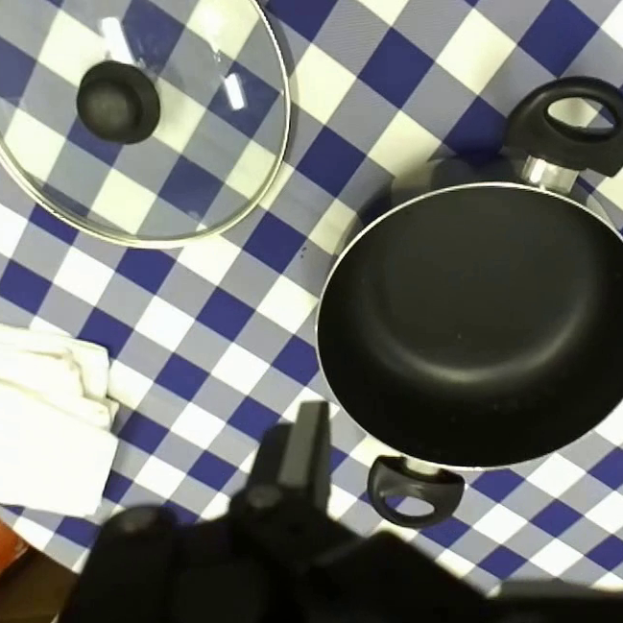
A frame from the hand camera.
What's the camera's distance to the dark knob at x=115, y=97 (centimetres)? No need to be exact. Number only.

48

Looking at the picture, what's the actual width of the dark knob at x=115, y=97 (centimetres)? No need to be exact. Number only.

5

